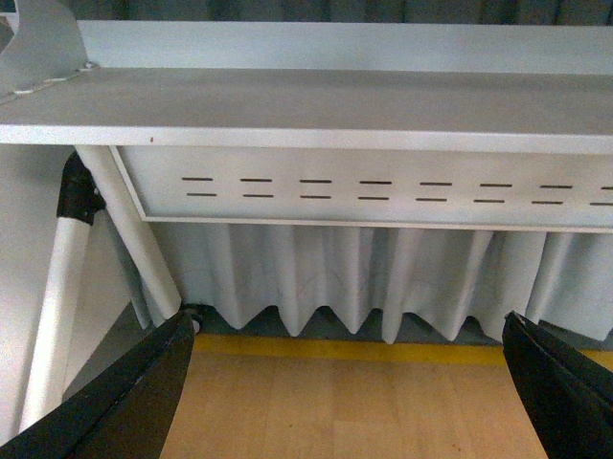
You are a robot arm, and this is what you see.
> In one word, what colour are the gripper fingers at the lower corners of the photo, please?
Black
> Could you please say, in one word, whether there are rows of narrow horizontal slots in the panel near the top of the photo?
Yes
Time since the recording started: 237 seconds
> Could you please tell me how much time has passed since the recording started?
237 seconds
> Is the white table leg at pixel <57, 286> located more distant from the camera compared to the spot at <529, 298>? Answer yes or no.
no
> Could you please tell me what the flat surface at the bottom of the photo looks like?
A light brown, wood-like surface
